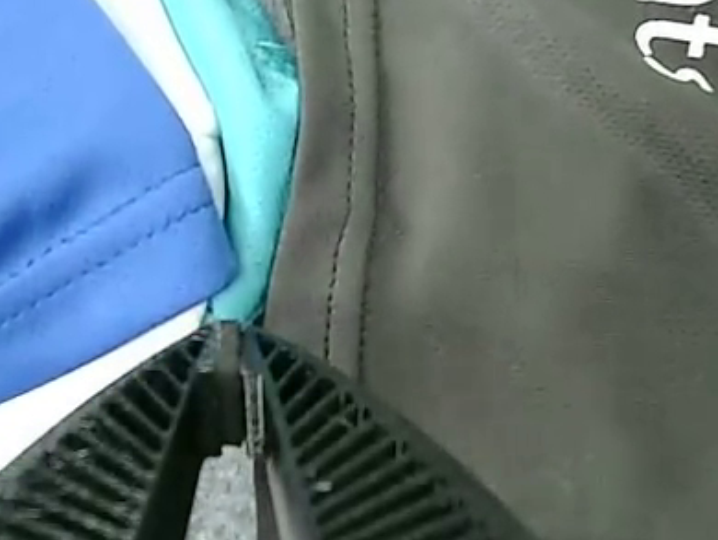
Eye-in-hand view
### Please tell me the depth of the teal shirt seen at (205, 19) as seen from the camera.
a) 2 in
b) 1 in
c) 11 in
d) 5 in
d

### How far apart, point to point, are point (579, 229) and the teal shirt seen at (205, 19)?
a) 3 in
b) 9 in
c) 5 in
a

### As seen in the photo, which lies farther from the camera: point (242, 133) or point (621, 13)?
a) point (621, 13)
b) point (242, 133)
a

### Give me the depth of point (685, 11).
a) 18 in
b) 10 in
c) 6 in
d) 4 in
c

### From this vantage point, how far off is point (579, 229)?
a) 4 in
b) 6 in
b

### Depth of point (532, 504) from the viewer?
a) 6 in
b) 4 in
a

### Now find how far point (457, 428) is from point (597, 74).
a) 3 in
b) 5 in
a

